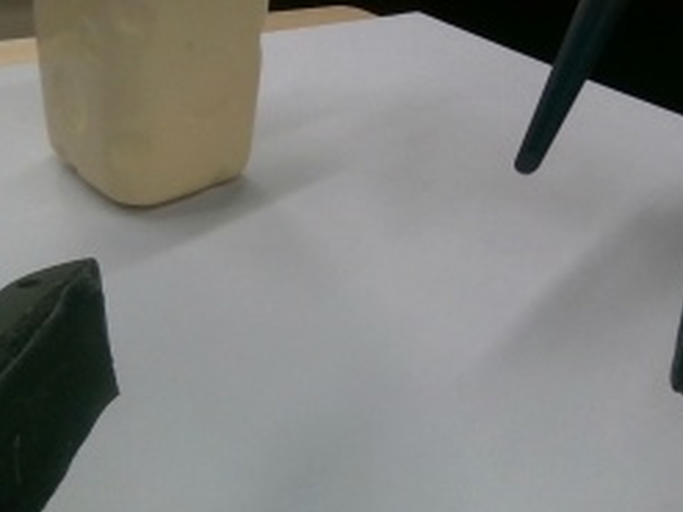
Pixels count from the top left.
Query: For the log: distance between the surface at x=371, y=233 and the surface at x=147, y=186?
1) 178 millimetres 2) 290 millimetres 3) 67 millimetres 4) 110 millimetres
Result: 4
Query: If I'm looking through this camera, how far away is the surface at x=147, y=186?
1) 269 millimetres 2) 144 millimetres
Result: 1
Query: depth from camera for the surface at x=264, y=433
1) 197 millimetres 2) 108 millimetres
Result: 1
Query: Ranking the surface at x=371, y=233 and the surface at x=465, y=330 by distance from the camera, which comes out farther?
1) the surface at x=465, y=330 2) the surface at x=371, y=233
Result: 2
